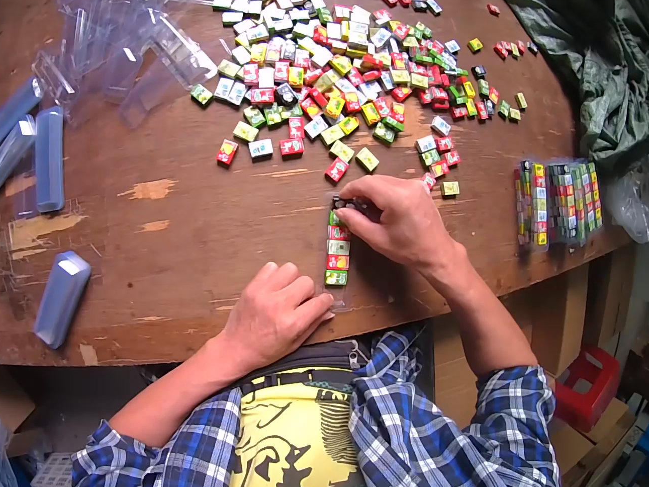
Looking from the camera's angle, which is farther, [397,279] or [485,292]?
[397,279]

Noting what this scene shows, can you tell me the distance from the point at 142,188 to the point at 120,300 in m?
0.142

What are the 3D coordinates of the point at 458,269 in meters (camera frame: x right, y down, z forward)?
(0.141, 0.026, 0.302)

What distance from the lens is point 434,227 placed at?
29.5 cm

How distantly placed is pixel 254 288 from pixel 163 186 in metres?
0.158

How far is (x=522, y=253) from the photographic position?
17.12 inches

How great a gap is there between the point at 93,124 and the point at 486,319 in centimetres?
51.6

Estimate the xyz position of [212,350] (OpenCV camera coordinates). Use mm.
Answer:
(-122, 118, 313)

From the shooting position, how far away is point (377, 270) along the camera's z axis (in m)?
0.376

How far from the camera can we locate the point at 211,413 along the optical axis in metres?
0.230

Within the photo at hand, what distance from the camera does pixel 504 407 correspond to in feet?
0.822

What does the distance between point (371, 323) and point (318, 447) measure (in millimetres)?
183

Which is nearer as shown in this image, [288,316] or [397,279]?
[288,316]

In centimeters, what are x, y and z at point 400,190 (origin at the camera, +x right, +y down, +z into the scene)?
(7.3, -4.9, 28.4)

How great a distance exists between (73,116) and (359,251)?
1.337 feet

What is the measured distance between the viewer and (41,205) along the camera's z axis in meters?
0.269

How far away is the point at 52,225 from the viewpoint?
0.286 m

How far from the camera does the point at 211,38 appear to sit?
309 mm

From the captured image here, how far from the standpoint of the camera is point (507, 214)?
16.51 inches

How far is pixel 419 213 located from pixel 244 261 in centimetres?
19.8
